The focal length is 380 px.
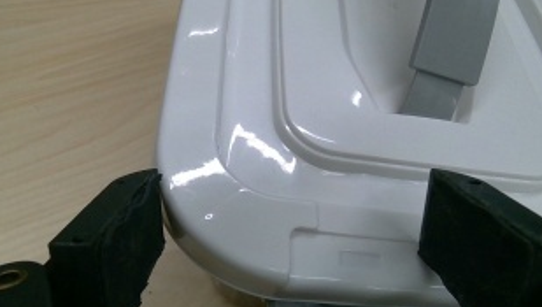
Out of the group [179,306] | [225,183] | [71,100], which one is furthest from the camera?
[71,100]

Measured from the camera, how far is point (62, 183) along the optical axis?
0.769 feet

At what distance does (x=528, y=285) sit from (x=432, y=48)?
119 millimetres

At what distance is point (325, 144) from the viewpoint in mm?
130

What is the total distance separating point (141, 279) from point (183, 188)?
0.085 ft

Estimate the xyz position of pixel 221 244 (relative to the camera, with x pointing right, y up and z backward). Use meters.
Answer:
(-0.012, -0.022, -0.092)

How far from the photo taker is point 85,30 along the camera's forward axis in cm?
31.2

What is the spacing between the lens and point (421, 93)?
0.536ft

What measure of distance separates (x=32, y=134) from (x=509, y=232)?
0.893ft

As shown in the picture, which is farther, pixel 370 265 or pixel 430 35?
pixel 430 35

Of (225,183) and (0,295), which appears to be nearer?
(0,295)

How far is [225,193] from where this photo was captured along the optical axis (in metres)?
0.101

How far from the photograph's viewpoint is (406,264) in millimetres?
98

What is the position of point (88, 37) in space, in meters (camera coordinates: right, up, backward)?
(-0.148, 0.093, -0.308)

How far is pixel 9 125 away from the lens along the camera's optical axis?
250 mm

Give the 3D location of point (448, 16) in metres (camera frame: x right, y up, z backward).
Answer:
(0.074, 0.057, -0.165)

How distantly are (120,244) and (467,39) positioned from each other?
0.524 ft

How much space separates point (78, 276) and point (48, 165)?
0.675 feet

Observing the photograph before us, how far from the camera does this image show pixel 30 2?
1.042 feet

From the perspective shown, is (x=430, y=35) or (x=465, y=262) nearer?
(x=465, y=262)

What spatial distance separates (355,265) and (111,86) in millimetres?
248

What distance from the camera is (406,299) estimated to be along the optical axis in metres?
0.094

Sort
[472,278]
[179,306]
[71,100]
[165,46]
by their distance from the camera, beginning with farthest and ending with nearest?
[165,46], [71,100], [179,306], [472,278]
